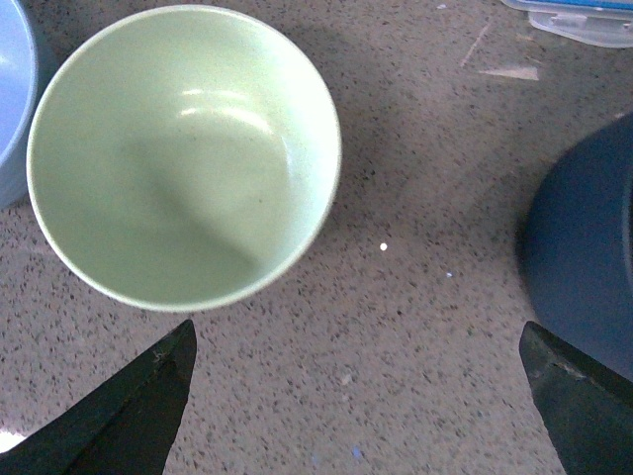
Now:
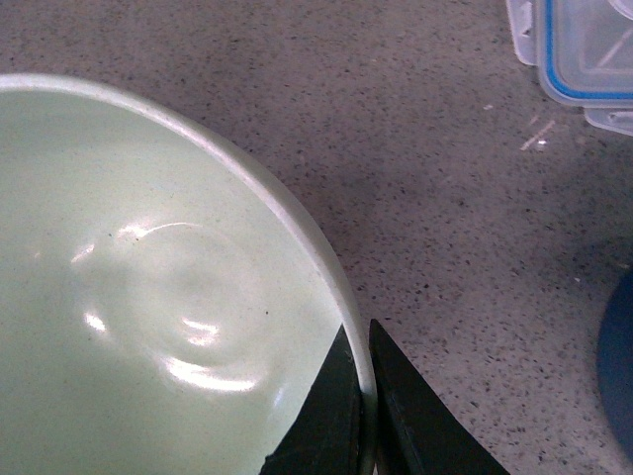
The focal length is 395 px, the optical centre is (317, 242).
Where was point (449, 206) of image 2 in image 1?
[399, 98]
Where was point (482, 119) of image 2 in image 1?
[434, 17]
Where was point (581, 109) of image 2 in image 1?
[526, 13]
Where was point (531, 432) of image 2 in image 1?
[463, 310]
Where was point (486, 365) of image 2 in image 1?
[425, 249]
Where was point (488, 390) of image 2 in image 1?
[426, 272]
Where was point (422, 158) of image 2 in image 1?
[376, 51]
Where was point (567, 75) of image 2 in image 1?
out of view
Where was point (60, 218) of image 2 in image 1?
out of view
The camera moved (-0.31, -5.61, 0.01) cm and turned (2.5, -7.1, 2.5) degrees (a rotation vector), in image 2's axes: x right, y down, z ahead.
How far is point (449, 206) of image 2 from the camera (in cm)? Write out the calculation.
Match in image 1: (399, 98)
Lens distortion: small
Corrected for the turn = (399, 98) rotated by (-2.5, 7.1, -2.5) degrees = (444, 108)
Parallax in y = 108 - 206 = -98 px
Pixels from centre = 108 - 242 = -134 px
Depth = (focal length × move down - pixels from centre × move ahead) / parallax = (395 × (-5.61) - (-134) × 0.01) / (-98) = (-2215.95 - (-1.34)) / (-98) = -2214.61 / (-98) = 22.6 cm
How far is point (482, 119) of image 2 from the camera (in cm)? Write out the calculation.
Match in image 1: (434, 17)
Lens distortion: small
Corrected for the turn = (434, 17) rotated by (-2.5, 7.1, -2.5) degrees = (476, 24)
Parallax in y = 24 - 119 = -95 px
Pixels from centre = 24 - 242 = -218 px
Depth = (focal length × move down - pixels from centre × move ahead) / parallax = (395 × (-5.61) - (-218) × 0.01) / (-95) = (-2215.95 - (-2.18)) / (-95) = -2213.77 / (-95) = 23.3 cm
